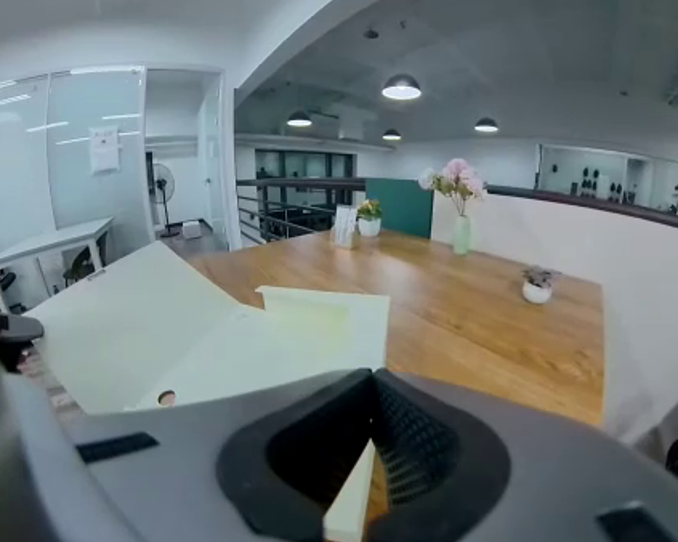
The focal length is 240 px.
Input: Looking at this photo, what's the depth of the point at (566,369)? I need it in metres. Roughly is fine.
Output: approx. 0.25 m
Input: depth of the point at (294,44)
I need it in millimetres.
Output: approx. 1495 mm
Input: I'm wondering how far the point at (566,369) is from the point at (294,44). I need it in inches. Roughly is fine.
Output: approx. 96 in
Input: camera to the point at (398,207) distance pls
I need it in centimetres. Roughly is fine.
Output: approx. 98 cm
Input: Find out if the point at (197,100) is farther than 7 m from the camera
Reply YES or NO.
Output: NO
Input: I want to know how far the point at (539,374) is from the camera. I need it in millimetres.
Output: approx. 255 mm
